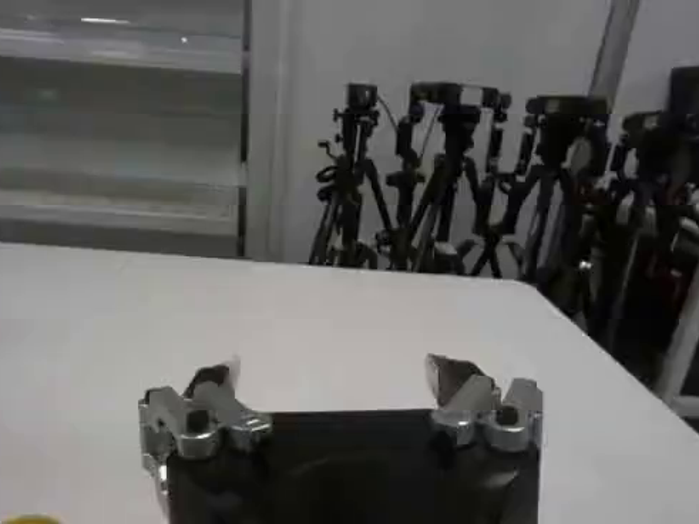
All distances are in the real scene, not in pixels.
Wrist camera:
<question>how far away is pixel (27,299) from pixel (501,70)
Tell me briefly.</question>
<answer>My estimate is 1.53 m.</answer>
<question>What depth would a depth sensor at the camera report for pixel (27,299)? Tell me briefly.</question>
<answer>Around 0.49 m.</answer>
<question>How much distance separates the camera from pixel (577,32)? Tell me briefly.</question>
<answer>Roughly 1.54 m.</answer>
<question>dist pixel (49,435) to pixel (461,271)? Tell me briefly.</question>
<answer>About 1.18 m.</answer>
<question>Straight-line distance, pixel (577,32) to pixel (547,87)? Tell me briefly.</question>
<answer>That's roughly 0.18 m.</answer>
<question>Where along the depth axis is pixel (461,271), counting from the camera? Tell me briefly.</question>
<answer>1.36 m, roughly.</answer>
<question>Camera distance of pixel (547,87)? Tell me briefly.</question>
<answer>Maybe 1.60 m.</answer>
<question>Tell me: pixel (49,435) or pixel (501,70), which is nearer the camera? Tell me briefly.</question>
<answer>Pixel (49,435).</answer>
